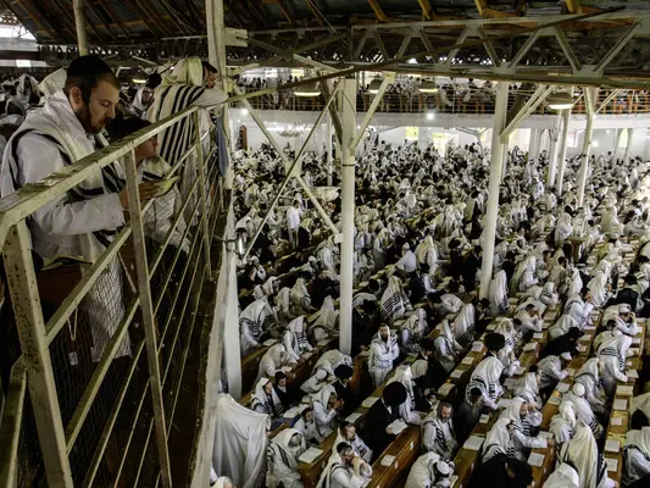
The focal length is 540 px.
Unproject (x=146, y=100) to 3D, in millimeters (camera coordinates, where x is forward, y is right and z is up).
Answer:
(5981, -1961, 1580)

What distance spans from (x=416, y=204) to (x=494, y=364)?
11.4 meters

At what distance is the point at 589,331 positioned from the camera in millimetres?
10556

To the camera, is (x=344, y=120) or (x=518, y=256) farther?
(x=518, y=256)

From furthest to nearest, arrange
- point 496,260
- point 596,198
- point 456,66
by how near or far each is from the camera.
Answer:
point 596,198, point 496,260, point 456,66

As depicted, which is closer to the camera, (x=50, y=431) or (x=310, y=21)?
(x=50, y=431)

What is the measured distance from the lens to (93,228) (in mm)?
1801

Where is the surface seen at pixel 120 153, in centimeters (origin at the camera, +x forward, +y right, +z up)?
(133, -50, 22)

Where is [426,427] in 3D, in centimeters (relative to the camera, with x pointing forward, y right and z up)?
(737, 140, -253)

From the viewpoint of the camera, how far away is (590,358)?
9.25 metres

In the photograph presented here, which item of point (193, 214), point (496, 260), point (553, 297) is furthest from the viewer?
point (496, 260)

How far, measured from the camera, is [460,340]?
1061 cm

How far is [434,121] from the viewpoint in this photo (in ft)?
71.8

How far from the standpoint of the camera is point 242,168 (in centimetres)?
2595

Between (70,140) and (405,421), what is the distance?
22.1 feet

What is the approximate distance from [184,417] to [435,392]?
654 centimetres

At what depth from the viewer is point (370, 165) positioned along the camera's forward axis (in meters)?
25.9

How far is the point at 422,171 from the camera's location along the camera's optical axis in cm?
2452

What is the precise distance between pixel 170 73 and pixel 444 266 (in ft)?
36.2

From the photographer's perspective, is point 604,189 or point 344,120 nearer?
point 344,120

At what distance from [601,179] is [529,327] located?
57.3ft

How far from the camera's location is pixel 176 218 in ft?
7.61

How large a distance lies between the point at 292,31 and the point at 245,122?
23364mm
